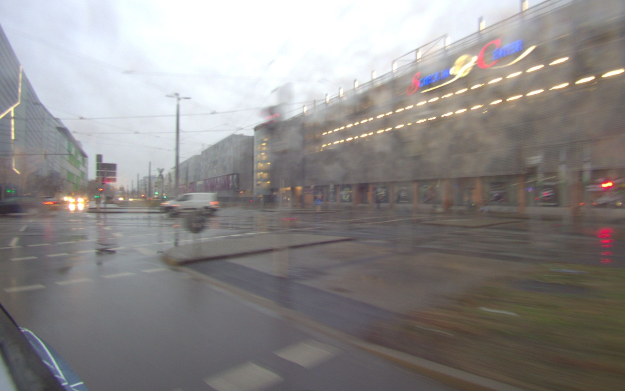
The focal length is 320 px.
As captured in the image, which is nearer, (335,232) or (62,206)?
(335,232)

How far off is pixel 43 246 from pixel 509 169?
146ft

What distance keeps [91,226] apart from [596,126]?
43.6m

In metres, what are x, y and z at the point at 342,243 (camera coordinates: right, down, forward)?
(1.09, 1.48, 10.11)

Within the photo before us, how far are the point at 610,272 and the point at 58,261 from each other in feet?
39.2

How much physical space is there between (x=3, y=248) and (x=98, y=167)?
104 ft

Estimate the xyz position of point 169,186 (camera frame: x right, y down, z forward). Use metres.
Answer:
(-19.72, -1.03, 46.37)

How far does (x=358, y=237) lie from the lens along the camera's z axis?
12433 mm

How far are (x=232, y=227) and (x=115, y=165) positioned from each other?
29.0m

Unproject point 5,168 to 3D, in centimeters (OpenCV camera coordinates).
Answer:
(-3626, -297, 3901)

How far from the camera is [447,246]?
9898mm

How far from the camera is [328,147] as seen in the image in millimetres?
73090

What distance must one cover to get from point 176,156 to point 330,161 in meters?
42.0

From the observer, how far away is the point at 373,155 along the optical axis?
61.1 metres

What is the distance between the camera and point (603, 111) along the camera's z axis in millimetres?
31968

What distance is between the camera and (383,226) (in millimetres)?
17604

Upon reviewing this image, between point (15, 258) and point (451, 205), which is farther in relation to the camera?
point (451, 205)

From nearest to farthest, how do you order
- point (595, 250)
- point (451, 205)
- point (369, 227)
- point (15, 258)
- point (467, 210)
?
point (15, 258) → point (595, 250) → point (369, 227) → point (467, 210) → point (451, 205)

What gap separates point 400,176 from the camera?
54.7 meters

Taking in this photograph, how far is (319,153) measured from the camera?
7719cm

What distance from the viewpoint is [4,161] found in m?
38.9

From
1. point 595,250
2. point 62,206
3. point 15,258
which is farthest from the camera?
point 62,206

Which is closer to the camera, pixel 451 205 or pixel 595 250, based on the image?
pixel 595 250
